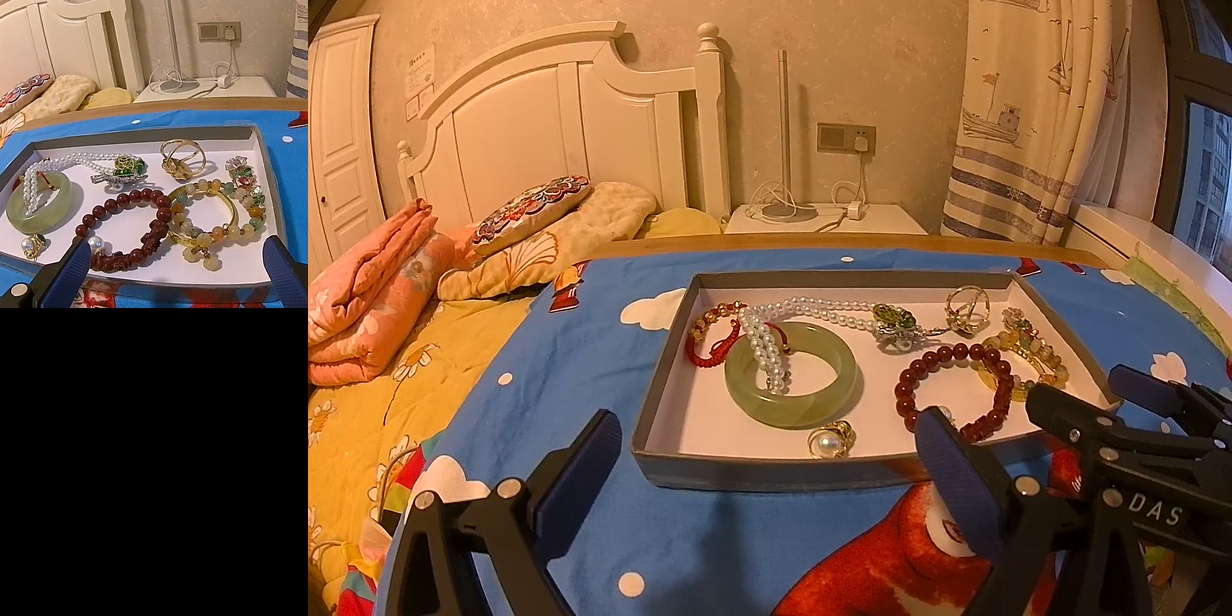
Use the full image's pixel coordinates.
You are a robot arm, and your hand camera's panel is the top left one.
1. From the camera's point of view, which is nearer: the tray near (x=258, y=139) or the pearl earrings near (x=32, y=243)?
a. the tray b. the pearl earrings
b
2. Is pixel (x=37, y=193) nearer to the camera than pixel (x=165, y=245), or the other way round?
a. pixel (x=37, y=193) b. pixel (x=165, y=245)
b
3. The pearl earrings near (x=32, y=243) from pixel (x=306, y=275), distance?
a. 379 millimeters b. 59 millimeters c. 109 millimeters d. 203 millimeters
d
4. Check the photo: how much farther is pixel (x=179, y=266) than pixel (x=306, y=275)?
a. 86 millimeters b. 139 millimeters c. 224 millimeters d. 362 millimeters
a
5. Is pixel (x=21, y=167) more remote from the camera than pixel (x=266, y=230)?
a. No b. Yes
b
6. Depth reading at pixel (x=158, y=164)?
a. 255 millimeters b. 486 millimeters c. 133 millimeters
a
